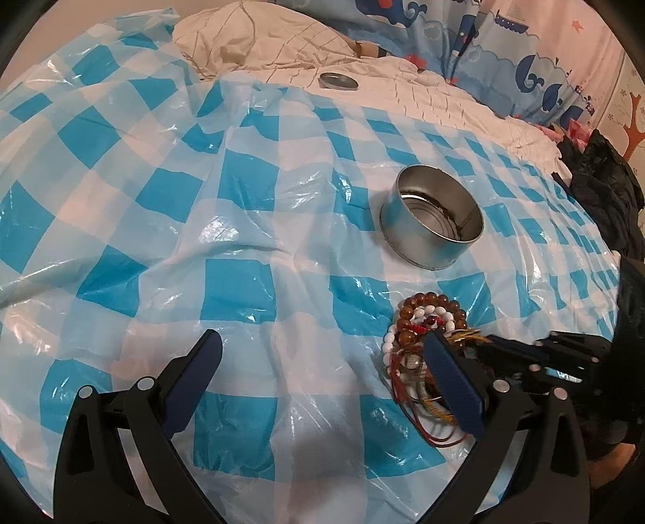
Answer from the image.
Looking at this photo, what's the depth of the blue-and-white checked plastic sheet at x=242, y=282? It may not be in the frame, in which case answer "n/a".
18.2cm

Along the viewing direction, how far away is the cream quilt at x=423, y=97? It may not be in the frame, in which case answer "n/a".
57.5cm

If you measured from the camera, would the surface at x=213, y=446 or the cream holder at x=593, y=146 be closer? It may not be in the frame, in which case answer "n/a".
n/a

